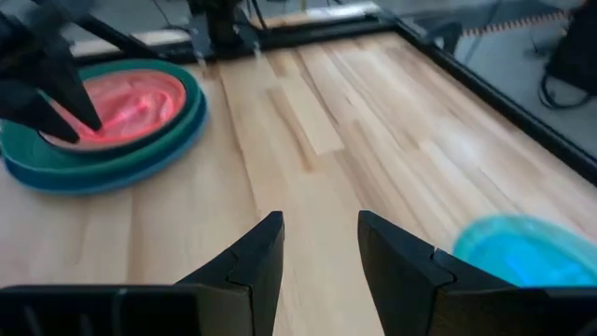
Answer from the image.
[INFO] deeper of the surface at [538, 30] and the surface at [22, 92]: the surface at [538, 30]
[INFO] the surface at [149, 192]-to-surface at [539, 106] depth gap: 142.4 cm
[INFO] viewer distance to the surface at [139, 79]: 47.6 cm
[INFO] more distant: the surface at [559, 282] or the surface at [331, 126]: the surface at [331, 126]
